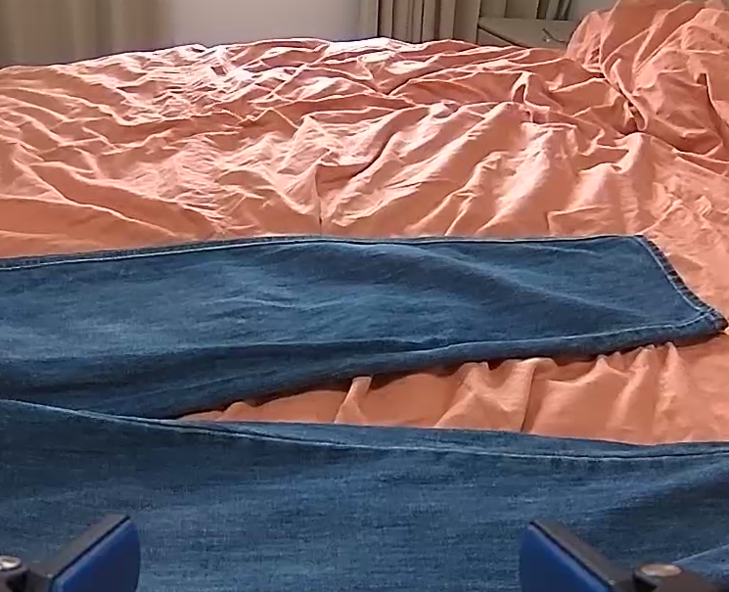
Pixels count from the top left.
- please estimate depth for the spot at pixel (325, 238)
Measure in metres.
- About 0.698 metres from the camera.
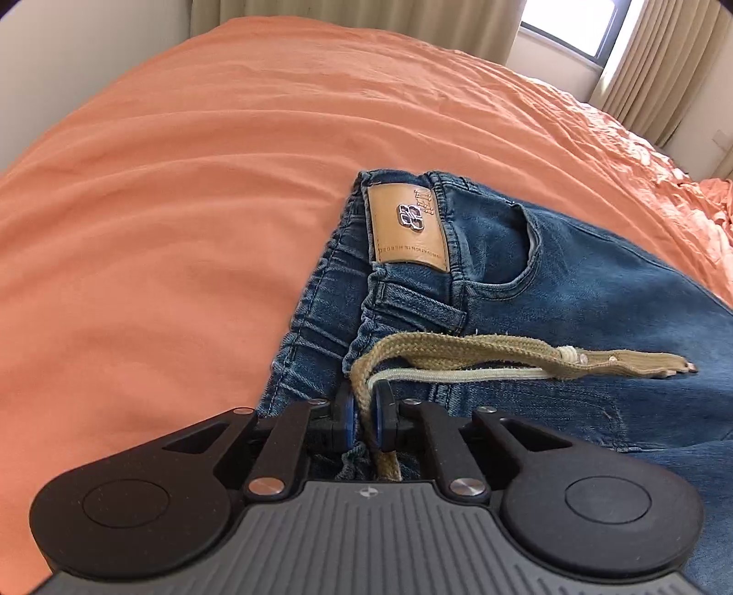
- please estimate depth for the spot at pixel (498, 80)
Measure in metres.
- About 0.512 metres from the camera.
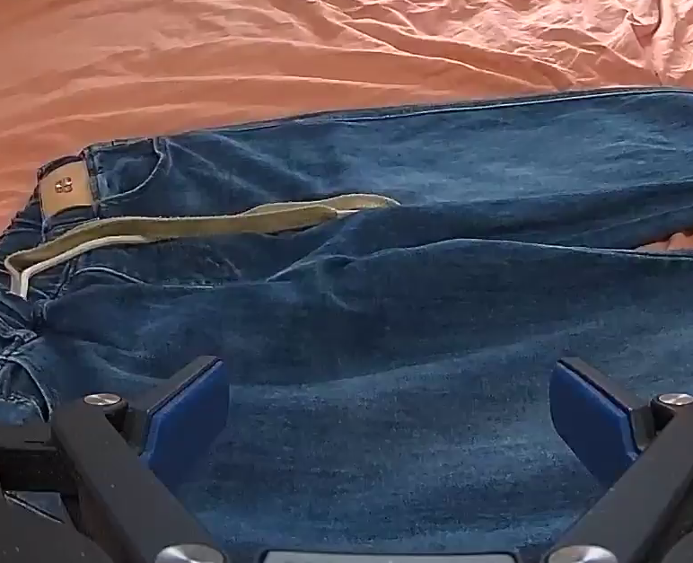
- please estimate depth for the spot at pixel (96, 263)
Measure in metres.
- About 0.451 metres from the camera.
